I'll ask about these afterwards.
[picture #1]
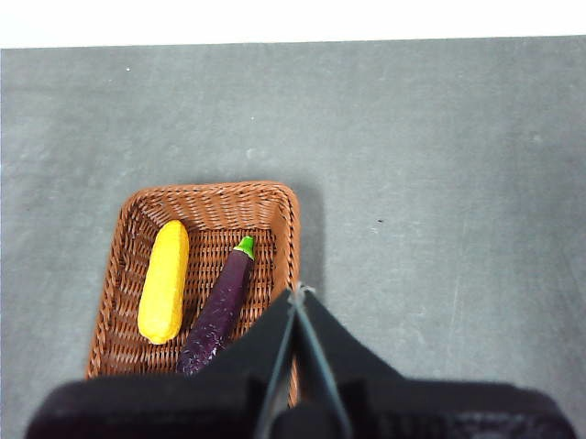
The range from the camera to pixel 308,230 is 18.8 inches.
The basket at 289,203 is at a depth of 16.6 inches.
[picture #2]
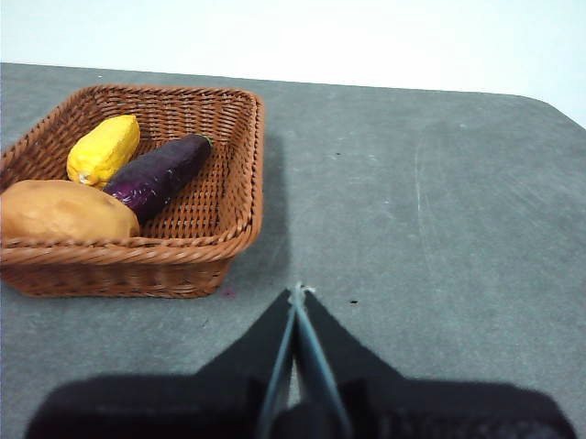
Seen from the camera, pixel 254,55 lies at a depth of 27.0 inches.
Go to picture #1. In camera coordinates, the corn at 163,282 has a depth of 16.4 inches.
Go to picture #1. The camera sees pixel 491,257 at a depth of 17.5 inches.
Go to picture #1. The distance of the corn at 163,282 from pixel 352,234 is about 8.3 inches.
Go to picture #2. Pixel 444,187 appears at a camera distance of 17.2 inches.
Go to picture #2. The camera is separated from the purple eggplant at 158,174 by 13.0 inches.
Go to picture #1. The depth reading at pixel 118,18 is 23.2 inches.
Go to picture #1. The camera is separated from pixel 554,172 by 18.8 inches.
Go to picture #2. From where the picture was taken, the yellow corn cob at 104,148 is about 13.8 inches away.
